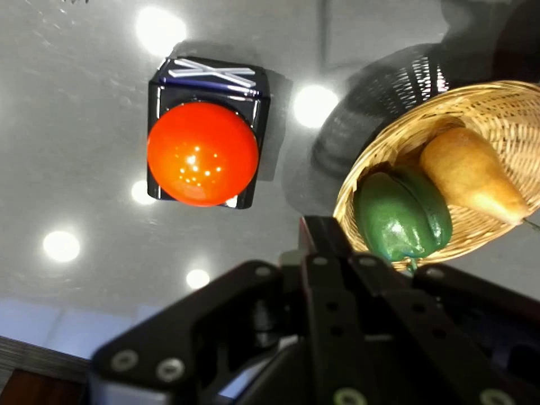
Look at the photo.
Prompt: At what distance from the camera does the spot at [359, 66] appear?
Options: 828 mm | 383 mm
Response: 383 mm

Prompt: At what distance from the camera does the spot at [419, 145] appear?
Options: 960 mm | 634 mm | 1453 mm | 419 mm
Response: 419 mm

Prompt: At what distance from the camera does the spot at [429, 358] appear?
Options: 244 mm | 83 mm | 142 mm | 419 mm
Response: 83 mm

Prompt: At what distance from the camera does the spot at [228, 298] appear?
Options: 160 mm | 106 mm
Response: 106 mm

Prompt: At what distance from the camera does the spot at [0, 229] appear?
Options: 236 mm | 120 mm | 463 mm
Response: 463 mm

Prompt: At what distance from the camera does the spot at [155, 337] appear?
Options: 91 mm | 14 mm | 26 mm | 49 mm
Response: 91 mm

